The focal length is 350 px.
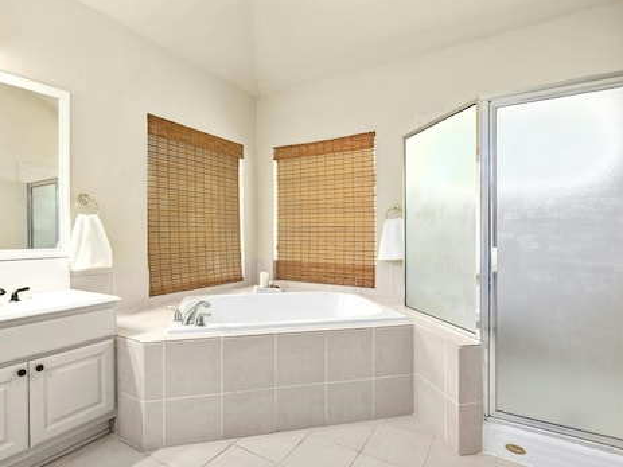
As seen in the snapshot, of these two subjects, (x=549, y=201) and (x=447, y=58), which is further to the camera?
(x=447, y=58)

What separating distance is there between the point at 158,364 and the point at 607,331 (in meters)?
2.07

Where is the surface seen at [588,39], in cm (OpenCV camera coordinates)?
(178, -125, 240)

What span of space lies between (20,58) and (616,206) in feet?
9.87

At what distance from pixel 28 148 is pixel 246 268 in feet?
6.71

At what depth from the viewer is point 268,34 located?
296 centimetres

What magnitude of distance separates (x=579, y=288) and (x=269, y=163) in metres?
2.69

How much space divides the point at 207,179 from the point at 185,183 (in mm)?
263

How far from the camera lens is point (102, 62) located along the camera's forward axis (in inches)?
87.7

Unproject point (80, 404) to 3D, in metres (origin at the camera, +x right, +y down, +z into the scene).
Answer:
(-1.14, 0.84, 1.64)

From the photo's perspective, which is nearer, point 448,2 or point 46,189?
point 46,189

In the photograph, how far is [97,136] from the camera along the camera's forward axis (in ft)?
7.20

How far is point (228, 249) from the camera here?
10.8ft

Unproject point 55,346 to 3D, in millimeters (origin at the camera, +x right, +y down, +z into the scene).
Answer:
(-1193, 527, 1553)

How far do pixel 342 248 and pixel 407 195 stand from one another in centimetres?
85

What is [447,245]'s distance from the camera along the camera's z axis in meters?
2.13

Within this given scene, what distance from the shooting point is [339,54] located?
2.98 metres

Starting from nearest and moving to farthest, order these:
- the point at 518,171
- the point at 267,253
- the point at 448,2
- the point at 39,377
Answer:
the point at 39,377, the point at 518,171, the point at 448,2, the point at 267,253

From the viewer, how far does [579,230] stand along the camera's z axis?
1.64m

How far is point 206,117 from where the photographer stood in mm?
3023

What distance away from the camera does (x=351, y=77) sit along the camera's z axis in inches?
124

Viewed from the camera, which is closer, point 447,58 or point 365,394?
point 365,394

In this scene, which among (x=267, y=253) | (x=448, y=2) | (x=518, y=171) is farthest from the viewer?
(x=267, y=253)
